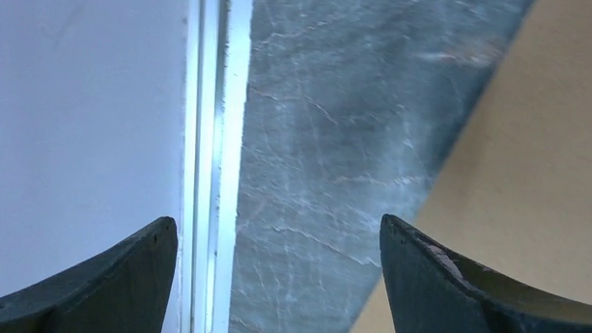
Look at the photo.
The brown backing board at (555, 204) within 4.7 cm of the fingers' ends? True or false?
False
